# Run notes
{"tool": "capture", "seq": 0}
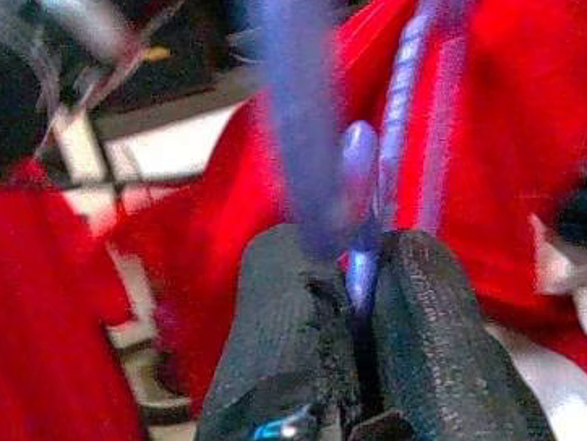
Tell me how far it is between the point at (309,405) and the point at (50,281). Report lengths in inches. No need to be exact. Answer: 33
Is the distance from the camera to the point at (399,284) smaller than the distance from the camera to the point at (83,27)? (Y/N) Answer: Y
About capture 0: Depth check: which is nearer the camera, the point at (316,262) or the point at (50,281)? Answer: point at (316,262)
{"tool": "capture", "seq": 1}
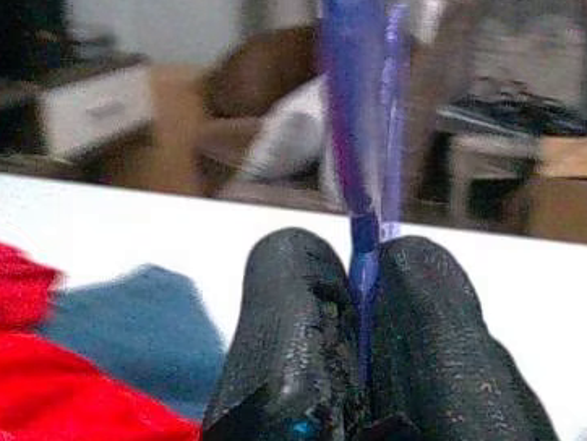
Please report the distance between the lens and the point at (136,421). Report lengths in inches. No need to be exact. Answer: 11
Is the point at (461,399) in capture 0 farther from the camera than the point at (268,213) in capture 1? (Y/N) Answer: N
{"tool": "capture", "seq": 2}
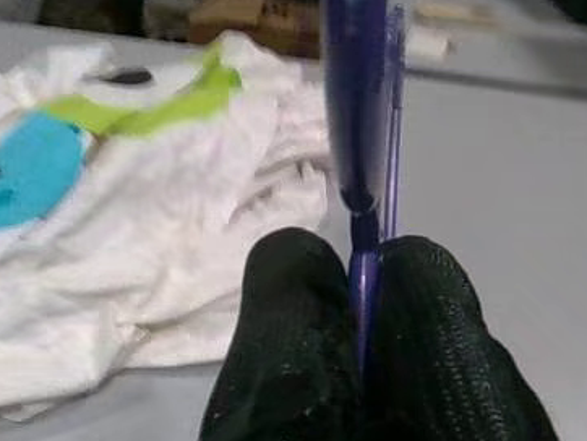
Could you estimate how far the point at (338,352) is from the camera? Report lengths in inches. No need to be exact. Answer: 3
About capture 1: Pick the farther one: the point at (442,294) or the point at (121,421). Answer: point at (121,421)
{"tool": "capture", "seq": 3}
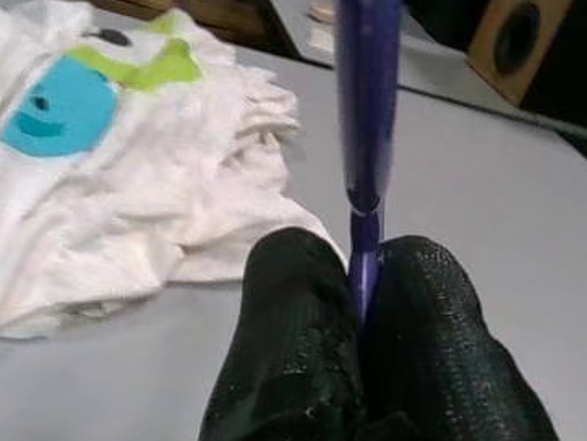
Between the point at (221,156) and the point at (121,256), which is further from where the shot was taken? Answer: point at (221,156)
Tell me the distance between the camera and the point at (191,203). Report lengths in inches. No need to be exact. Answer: 16
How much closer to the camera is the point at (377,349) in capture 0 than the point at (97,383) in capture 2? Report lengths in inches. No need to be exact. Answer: 9
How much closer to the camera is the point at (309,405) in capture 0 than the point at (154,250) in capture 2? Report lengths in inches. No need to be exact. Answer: 12
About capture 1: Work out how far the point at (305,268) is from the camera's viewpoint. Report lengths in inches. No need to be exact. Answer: 3
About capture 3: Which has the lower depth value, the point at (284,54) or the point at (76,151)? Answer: point at (76,151)
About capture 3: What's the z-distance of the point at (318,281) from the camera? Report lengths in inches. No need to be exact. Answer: 3
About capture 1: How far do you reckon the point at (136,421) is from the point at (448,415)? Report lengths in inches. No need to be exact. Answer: 10
